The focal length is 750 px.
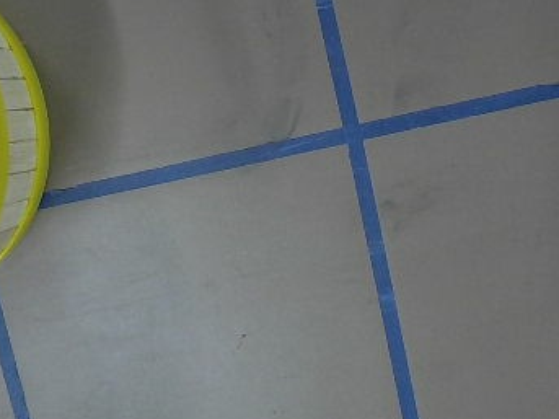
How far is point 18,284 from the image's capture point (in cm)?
48.8

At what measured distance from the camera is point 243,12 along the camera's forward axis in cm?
44.6

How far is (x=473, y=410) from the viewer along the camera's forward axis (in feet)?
1.545

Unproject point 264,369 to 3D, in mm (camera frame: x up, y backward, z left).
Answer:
(-101, -481, 9)

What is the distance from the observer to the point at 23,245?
19.00 inches

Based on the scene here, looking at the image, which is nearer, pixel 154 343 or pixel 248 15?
pixel 248 15

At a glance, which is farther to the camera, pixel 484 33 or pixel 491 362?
pixel 491 362

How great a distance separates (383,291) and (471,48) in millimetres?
156

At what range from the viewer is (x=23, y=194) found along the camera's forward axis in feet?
1.426

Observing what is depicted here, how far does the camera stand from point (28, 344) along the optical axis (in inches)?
19.46

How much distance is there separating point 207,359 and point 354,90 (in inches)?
7.57

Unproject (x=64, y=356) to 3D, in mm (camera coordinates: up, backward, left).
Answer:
(-93, -493, 136)

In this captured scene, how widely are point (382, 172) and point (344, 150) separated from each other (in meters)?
0.026

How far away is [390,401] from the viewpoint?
1.560 feet

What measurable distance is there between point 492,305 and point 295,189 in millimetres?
141

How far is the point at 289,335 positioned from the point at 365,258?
6.9 centimetres

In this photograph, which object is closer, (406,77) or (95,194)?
(406,77)

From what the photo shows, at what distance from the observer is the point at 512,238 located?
451 mm

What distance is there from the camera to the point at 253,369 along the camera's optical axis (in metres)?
0.481

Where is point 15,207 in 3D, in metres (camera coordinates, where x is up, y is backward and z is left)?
(0.001, -0.429, 0.146)

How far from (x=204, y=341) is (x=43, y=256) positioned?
0.114 meters
